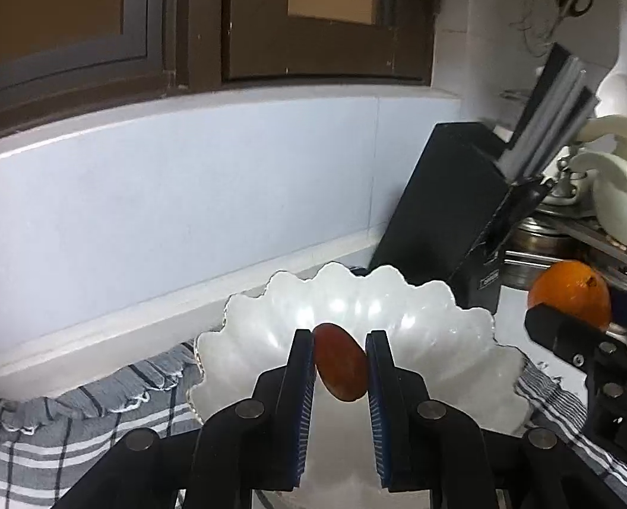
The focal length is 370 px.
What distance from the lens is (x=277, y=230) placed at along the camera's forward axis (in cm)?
42.4

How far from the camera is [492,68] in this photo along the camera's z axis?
0.50 m

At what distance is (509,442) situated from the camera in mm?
63

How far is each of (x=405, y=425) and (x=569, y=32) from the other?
0.58m

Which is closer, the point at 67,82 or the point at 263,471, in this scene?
the point at 263,471

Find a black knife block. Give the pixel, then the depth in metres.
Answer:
[457,207], 0.345 metres

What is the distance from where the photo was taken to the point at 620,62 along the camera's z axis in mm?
310

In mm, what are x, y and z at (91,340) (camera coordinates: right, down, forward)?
(-235, 90, 325)

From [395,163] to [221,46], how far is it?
0.28 metres

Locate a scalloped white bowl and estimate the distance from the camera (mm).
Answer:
[439, 320], 366 mm

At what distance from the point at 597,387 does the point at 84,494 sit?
0.14m

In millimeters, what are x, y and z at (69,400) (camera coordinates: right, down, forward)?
(-253, 150, 291)

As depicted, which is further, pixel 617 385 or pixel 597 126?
pixel 597 126

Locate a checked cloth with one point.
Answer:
(47, 444)

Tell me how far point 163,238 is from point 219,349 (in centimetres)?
12.4

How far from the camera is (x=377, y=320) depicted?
0.39m

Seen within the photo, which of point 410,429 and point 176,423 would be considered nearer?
point 410,429

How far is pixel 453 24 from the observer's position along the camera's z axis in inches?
18.38

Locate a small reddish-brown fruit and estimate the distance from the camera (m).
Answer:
[338, 361], 0.113 m

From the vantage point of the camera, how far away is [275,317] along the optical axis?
372 millimetres

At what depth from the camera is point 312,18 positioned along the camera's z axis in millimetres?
387
